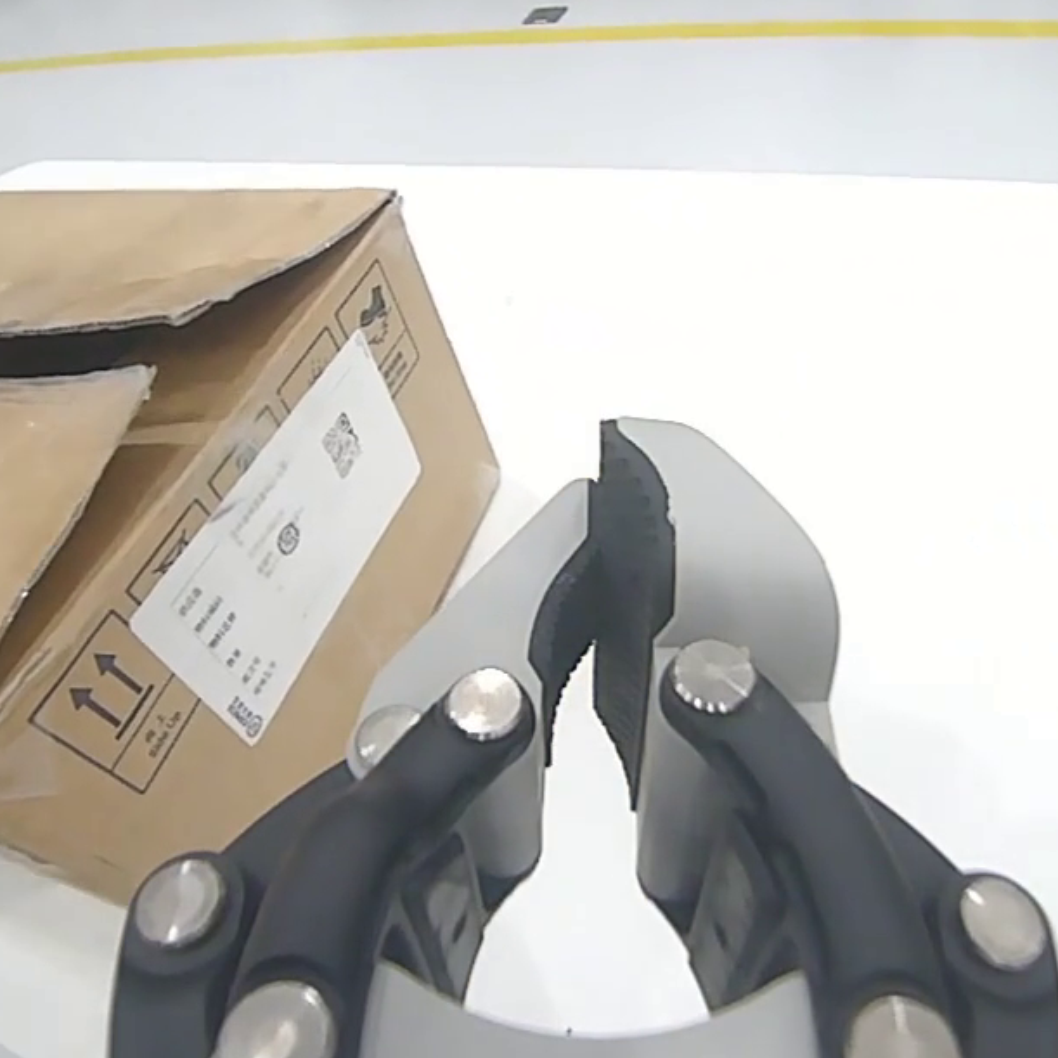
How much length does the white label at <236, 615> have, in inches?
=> 4.8 inches
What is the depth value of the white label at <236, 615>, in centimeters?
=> 26.1 centimeters
